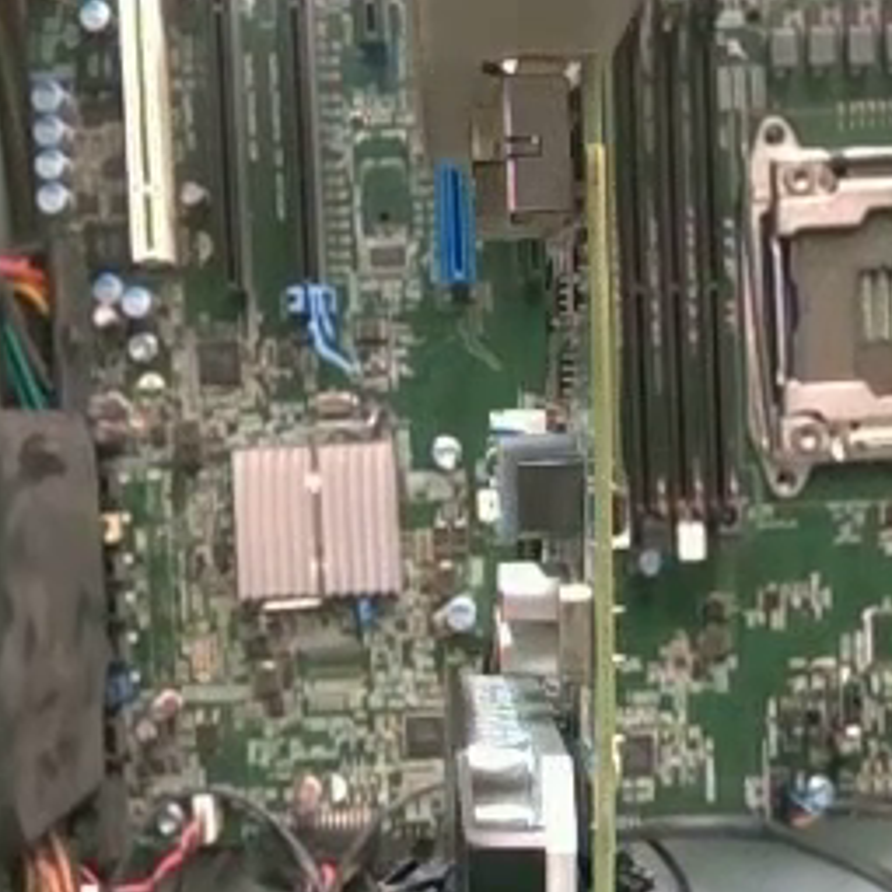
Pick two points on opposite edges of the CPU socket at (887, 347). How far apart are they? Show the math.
Real size: about 8.3 cm
Edge pixels: (880, 151), (891, 459)
Apparent size = sqrt((891 - 880)^2 + (459 - 151)^2) = 308 px
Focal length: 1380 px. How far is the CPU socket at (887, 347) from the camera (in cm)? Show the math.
Distance from the camera = focal length * real size / apparent size = 1380 * 8.3 / 308 = 37.2 cm
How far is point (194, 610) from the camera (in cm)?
38.4
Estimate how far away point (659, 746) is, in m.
0.385
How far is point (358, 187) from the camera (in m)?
0.377
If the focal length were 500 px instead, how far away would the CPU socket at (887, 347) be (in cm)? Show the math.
Distance from the camera = focal length * real size / apparent size = 500 * 8.3 / 308 = 13.5 cm
